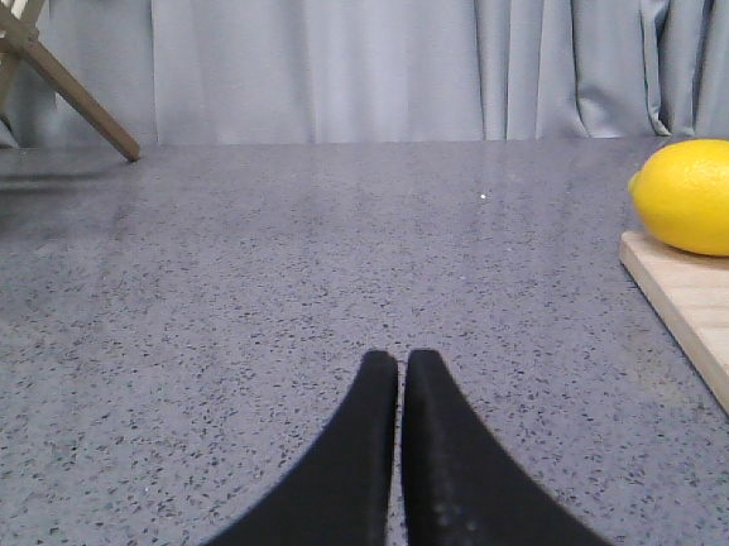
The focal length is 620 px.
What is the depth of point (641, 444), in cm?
24.1
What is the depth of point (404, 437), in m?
0.105
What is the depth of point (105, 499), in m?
0.223
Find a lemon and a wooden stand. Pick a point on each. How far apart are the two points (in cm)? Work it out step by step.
Lemon: pixel (719, 197), depth ≈ 32.1 cm
Wooden stand: pixel (76, 94), depth ≈ 55.1 cm
Gap across the image ≈ 45.8 cm
Depth gap = 55.1 - 32.1 = 23.0 cm
Distance = sqrt(gap across the image^2 + depth gap^2) = sqrt(45.8^2 + 23.0^2) = 51.3 cm
